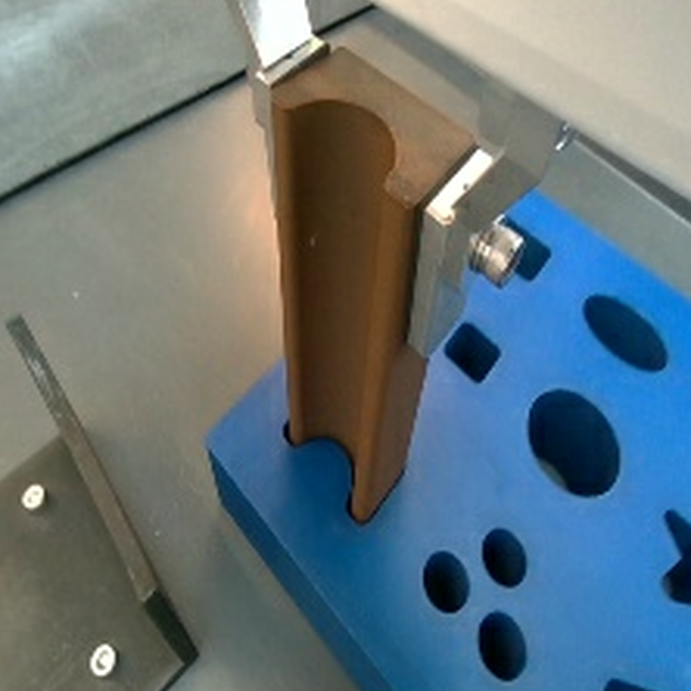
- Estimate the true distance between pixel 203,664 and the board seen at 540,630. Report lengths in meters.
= 0.144
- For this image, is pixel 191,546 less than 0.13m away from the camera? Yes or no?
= No
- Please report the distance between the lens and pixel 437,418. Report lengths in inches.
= 8.8
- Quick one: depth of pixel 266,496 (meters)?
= 0.201
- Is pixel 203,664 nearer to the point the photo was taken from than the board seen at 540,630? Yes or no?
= No
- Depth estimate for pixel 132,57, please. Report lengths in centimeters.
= 38.6
